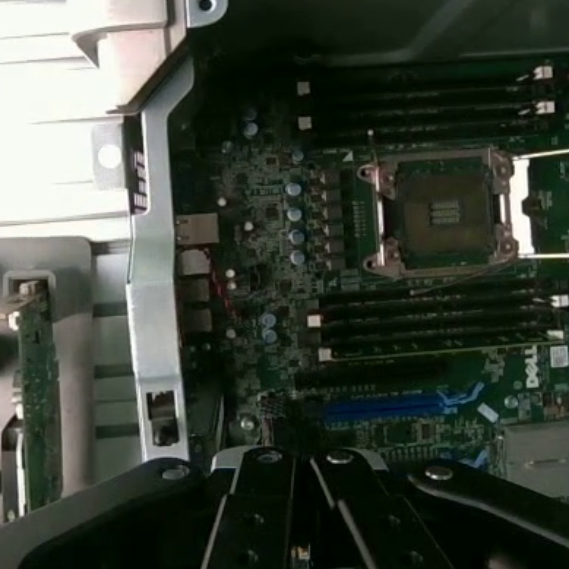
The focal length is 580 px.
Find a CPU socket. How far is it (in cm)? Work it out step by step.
Location: (441, 201)
Edge pixels: (377, 218), (509, 207)
Size in pixels = sqrt((509 - 377)**2 + (218 - 207)**2) = 132 px
Physical size ~ 8.0 cm
Distance from the camera = focal length * physical size / size in pixels = 580 * 8.0 / 132 = 35.2 cm
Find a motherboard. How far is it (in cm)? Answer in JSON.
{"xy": [424, 249], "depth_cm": 35.0}
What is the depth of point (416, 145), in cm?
35.0
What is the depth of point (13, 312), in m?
0.263
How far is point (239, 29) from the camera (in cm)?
26.7
